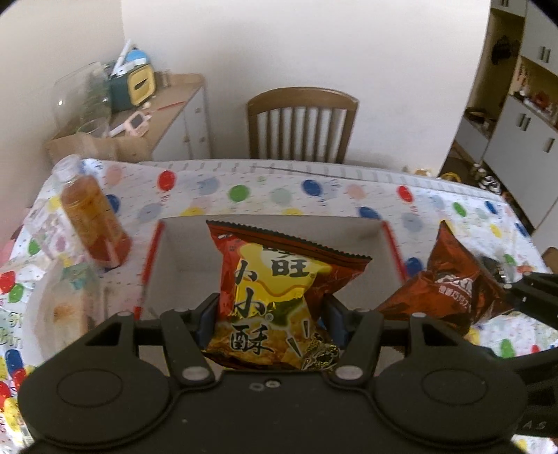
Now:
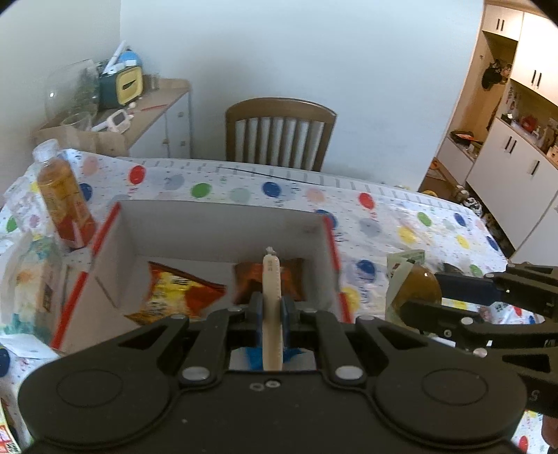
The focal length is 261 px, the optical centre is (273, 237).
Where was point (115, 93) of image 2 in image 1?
[127, 94]
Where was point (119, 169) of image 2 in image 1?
[145, 176]
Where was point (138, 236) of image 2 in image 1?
[184, 252]
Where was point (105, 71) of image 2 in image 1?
[113, 72]
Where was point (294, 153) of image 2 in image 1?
[317, 141]
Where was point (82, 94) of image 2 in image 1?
[92, 98]
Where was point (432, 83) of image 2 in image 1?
[449, 65]
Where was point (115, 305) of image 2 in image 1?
hidden
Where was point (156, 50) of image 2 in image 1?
[165, 46]
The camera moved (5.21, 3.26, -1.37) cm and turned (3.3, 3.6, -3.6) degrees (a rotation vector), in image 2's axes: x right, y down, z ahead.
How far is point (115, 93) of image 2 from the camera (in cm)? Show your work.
Match in image 1: (127, 94)
Lens distortion: too large to triangulate
Depth ≈ 65.8 cm
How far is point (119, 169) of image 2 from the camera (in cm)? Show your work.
Match in image 1: (145, 176)
Lens distortion: too large to triangulate
Depth ≈ 47.7 cm
